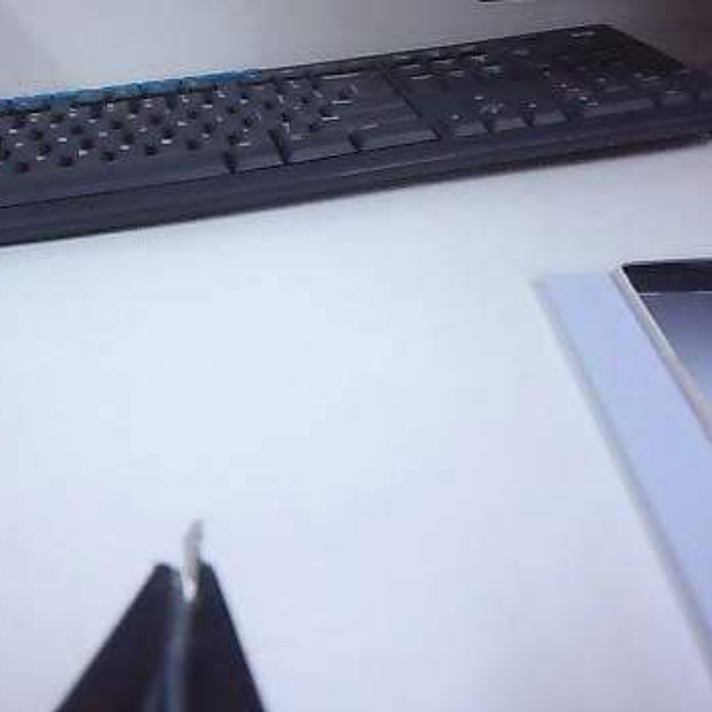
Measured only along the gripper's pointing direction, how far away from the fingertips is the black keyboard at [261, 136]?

The forward offset of the black keyboard at [261, 136] from the gripper's fingertips along the tool axis is 12.3 in.

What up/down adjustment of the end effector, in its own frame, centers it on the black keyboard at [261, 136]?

For the arm to point straight at the black keyboard at [261, 136], its up/down shift in the gripper's own frame is 3.2 in down.

